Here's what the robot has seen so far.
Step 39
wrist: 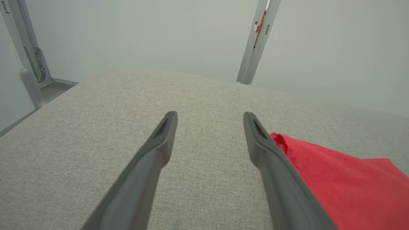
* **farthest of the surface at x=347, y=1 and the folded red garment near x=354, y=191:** surface at x=347, y=1
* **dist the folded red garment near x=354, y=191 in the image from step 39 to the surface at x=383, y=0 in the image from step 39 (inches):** 30.8
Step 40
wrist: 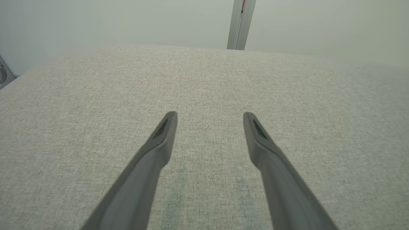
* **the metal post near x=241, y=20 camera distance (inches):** 22.8
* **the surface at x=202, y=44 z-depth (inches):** 25.0
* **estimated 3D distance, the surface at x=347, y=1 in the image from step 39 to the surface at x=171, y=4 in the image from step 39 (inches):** 25.5
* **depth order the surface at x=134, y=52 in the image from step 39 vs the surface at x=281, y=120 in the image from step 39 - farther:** surface at x=134, y=52 in the image from step 39
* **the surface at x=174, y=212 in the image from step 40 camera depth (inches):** 4.7
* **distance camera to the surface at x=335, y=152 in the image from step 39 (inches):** 8.4
